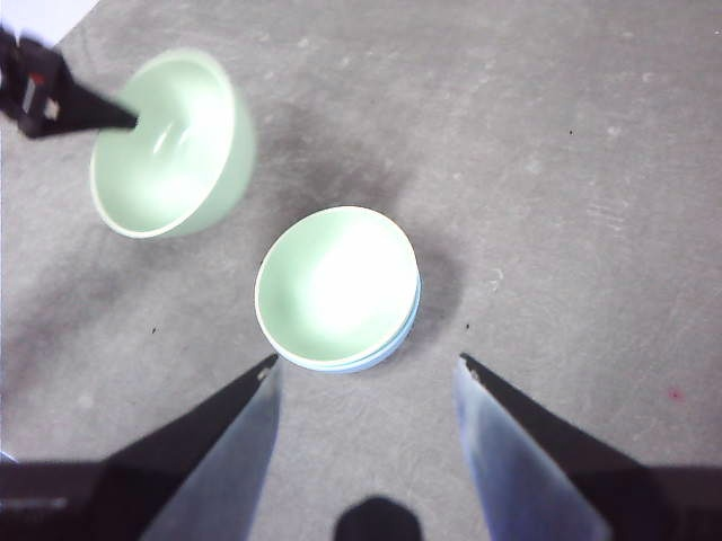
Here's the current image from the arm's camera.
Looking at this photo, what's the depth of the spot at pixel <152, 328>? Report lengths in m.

~0.499 metres.

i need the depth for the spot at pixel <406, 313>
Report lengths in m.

~0.380 metres.

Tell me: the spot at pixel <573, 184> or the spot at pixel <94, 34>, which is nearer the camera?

The spot at pixel <573, 184>.

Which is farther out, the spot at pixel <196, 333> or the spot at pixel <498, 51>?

The spot at pixel <498, 51>.

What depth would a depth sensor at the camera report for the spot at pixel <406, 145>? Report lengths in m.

~0.551 metres.

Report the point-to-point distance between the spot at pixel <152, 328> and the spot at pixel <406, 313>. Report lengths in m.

~0.268 metres.

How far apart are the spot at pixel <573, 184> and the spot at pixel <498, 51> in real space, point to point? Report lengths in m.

~0.213 metres.

